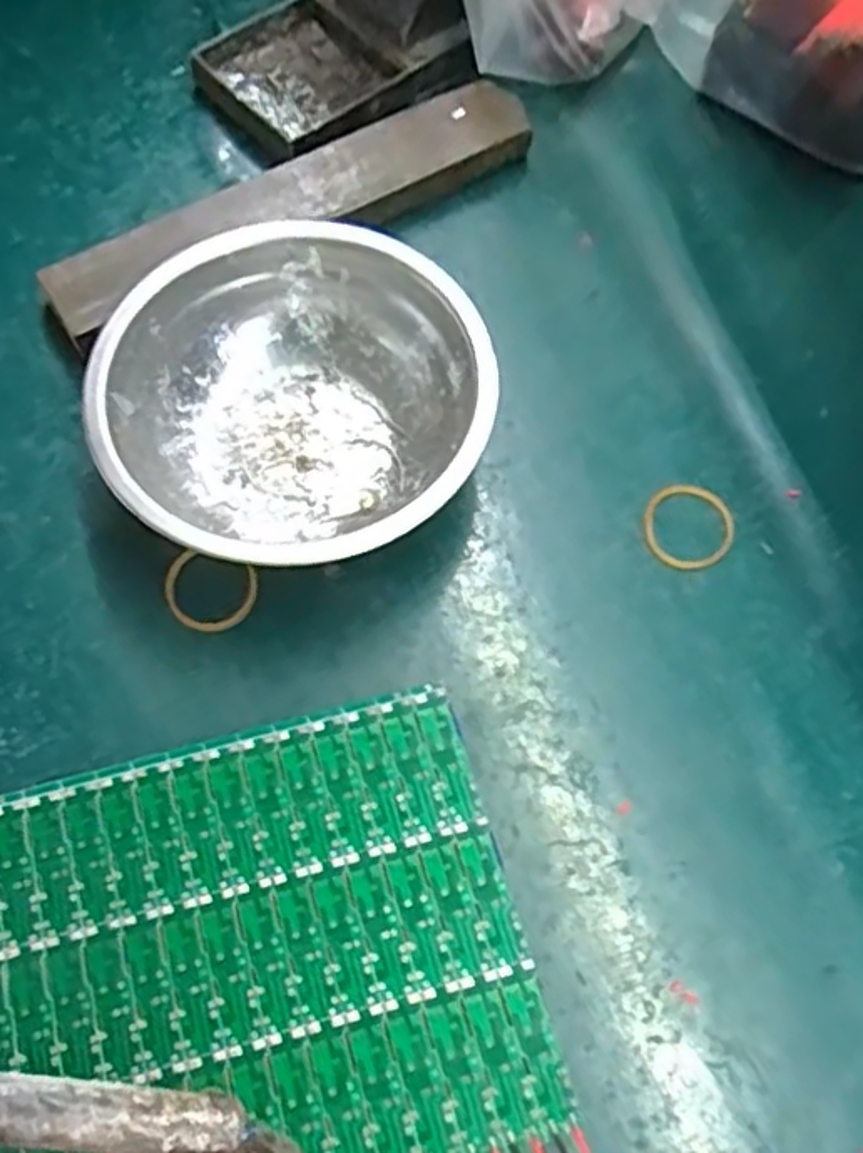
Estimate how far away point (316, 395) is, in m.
0.294
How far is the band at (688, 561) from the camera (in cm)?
32.1
